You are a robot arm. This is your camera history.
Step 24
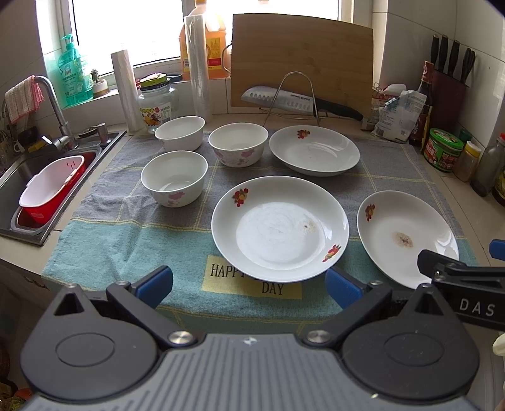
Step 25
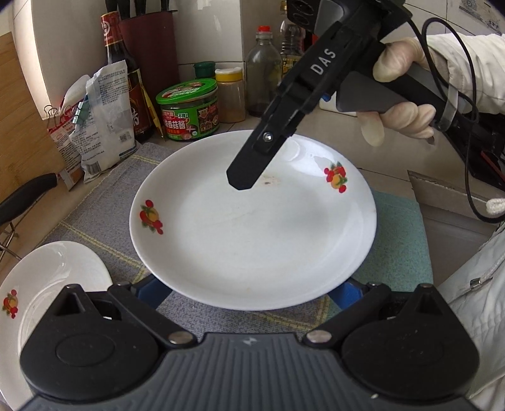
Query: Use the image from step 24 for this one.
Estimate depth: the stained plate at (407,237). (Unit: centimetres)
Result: The camera's distance to the stained plate at (407,237) comes out to 30.6 centimeters.
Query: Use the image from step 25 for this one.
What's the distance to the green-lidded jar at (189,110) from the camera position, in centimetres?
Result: Along the camera's viewing axis, the green-lidded jar at (189,110) is 32.4 centimeters out.
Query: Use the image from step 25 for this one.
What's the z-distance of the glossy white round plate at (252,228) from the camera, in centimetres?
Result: Seen from the camera, the glossy white round plate at (252,228) lies at a depth of 17.6 centimeters.
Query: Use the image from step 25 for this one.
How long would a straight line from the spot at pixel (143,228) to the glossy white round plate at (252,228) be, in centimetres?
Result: The spot at pixel (143,228) and the glossy white round plate at (252,228) are 7.9 centimeters apart.
